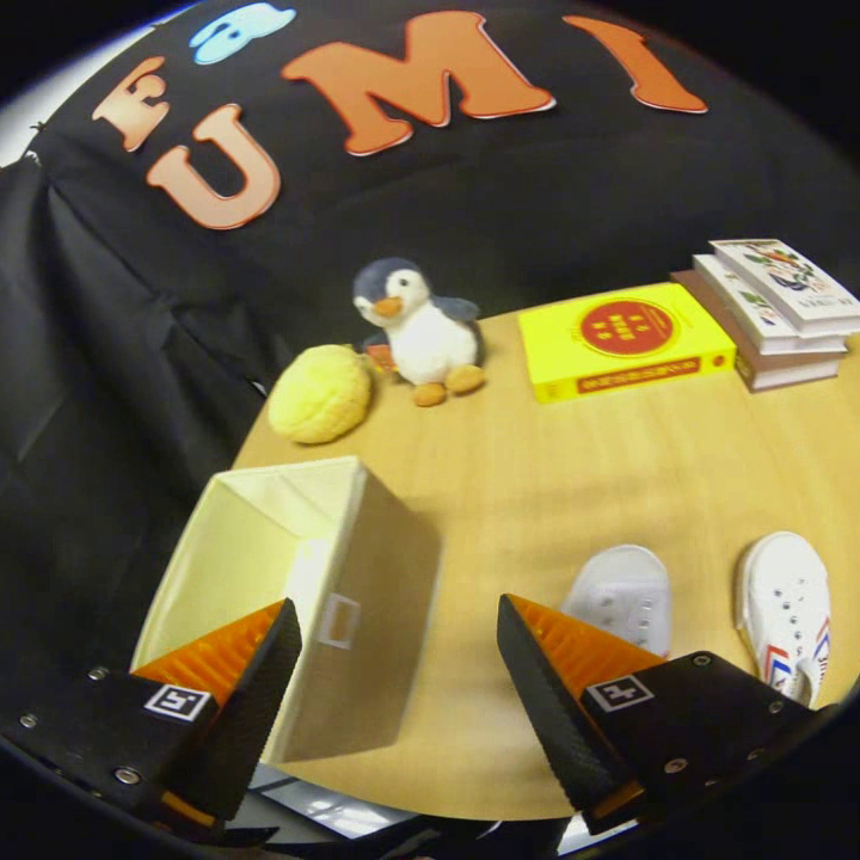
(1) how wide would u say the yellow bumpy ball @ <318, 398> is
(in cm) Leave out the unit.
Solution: 14.9
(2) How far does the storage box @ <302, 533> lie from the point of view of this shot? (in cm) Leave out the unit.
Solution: 45.6
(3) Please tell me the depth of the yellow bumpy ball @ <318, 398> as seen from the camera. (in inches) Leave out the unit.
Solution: 20.9
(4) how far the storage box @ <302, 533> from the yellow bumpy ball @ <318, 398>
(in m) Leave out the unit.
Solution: 0.211
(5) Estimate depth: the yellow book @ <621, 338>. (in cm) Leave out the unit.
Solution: 40.7
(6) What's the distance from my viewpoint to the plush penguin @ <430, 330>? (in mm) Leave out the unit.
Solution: 482
